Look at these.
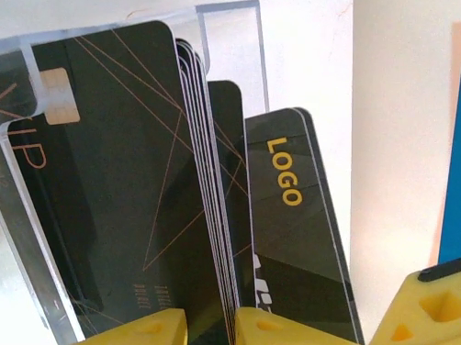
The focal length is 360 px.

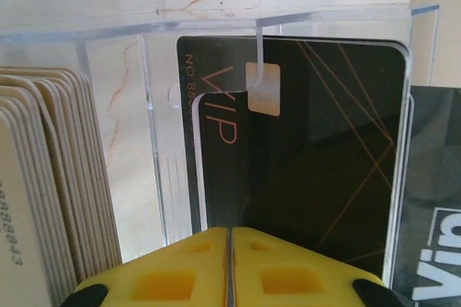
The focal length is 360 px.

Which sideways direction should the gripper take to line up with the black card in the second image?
right
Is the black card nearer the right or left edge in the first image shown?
left
